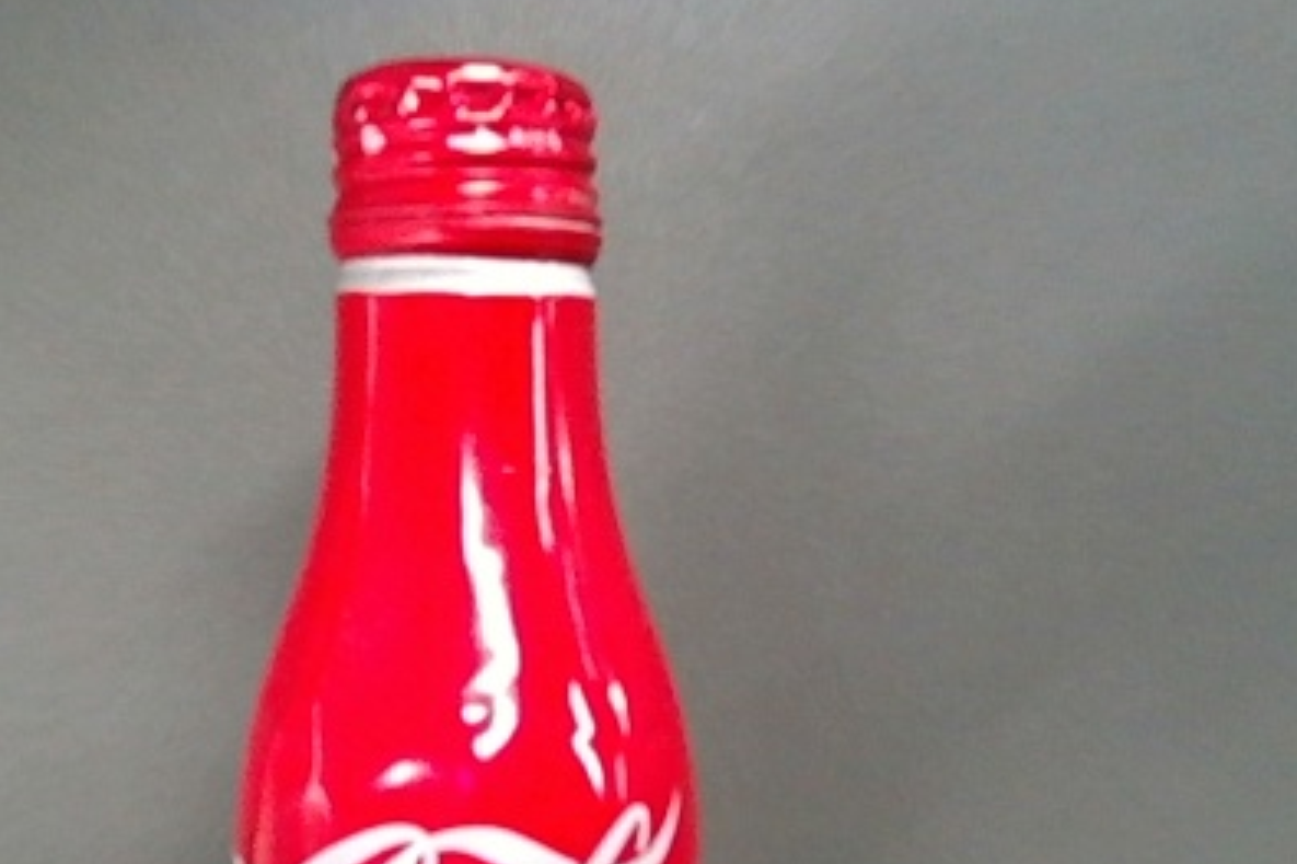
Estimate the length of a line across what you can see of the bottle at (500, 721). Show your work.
Real span ~ 4.3 cm
Edges: (254, 721), (681, 721)
Span in pixels = 681 - 254 = 427 px
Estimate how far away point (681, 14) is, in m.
0.237
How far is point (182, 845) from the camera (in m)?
0.245
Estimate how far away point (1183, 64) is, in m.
0.249
